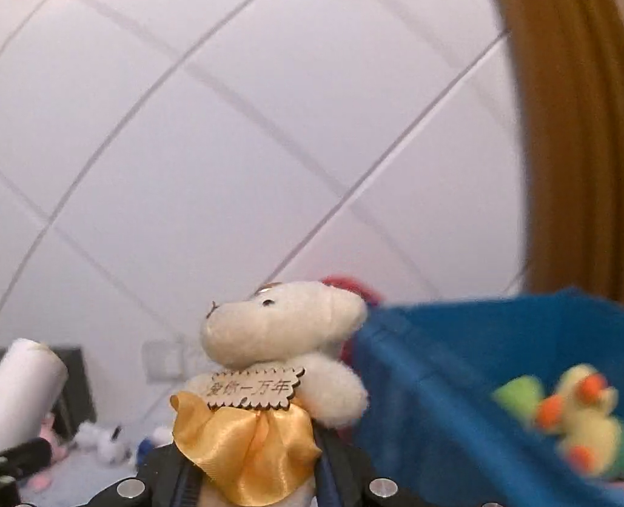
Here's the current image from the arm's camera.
At which pixel can you see the blue bin, and how far away, in centimeters? Format: JSON
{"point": [446, 438], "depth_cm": 22}
Which lies at the greater depth: the spot at column 65, row 245 or the spot at column 409, row 358? Format: JSON
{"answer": "spot at column 65, row 245"}
Guess how far the spot at column 41, row 282 is from the lens. Use centimeters. Roughly is fine. Format: JSON
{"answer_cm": 62}
